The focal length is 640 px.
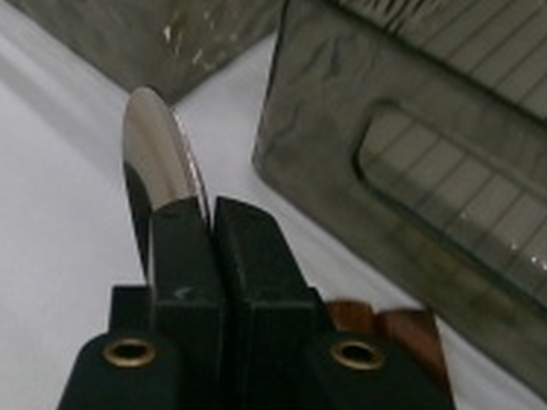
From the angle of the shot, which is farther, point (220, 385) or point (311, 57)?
point (311, 57)

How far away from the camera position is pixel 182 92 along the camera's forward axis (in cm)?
22.7

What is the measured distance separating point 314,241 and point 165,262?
0.121 m

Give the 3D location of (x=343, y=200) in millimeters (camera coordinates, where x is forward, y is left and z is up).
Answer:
(190, -19, 1)

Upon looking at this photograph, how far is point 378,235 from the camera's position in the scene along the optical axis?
0.189 m

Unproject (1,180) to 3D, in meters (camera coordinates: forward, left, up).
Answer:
(0.199, 0.090, 0.008)

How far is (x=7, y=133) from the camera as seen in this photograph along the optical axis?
21.0 centimetres

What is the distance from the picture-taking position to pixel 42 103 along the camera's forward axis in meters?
0.220

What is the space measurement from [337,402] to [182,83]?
17.5 centimetres

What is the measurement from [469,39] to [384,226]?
4.54 inches

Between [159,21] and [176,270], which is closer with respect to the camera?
[176,270]

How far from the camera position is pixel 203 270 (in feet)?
0.278

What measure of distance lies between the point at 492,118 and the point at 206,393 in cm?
9.1

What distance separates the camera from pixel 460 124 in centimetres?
14.7

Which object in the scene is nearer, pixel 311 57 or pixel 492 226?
pixel 311 57

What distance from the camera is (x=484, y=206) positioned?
21.9cm

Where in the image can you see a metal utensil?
(156, 159)

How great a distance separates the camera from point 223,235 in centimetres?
9.6
